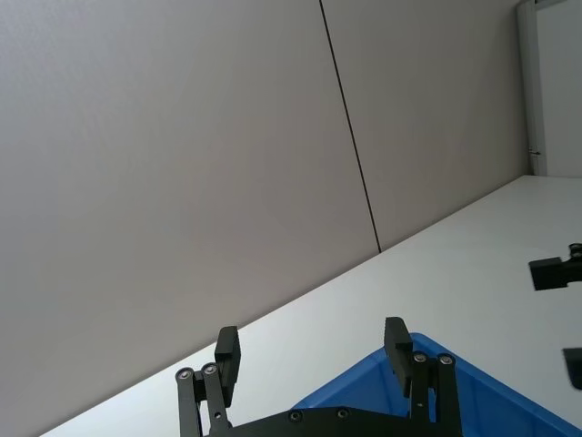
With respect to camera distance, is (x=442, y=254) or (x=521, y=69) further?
(x=521, y=69)

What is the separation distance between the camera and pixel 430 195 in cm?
69.0

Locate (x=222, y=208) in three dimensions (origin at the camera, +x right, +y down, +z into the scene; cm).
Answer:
(-10.1, -0.6, 51.7)

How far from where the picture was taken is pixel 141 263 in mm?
480

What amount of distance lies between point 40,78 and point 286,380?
0.45 metres

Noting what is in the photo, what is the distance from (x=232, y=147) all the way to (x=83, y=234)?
0.730 feet

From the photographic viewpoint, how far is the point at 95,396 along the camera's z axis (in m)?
0.48

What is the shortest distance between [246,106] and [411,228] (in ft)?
1.26

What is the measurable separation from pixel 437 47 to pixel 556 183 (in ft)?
1.23

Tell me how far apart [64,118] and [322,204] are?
373 millimetres

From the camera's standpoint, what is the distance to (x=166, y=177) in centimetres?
47.8

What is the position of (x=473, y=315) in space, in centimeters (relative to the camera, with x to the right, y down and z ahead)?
(22.3, 12.6, 44.0)

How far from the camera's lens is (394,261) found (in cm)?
60.8

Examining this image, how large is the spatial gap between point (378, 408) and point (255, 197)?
0.32 metres

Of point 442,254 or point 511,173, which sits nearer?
point 442,254

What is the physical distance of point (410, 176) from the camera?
65.9 centimetres

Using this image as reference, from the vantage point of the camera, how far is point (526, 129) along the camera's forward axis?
30.73 inches

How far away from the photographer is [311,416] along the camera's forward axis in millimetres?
129

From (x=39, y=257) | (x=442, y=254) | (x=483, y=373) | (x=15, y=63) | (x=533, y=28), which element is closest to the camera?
(x=483, y=373)

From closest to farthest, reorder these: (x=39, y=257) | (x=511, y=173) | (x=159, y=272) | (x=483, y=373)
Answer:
(x=483, y=373) < (x=39, y=257) < (x=159, y=272) < (x=511, y=173)

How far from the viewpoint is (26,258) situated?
41.9 cm

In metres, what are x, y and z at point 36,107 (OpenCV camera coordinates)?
(-0.291, -0.120, 0.404)

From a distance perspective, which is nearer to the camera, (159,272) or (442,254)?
(159,272)
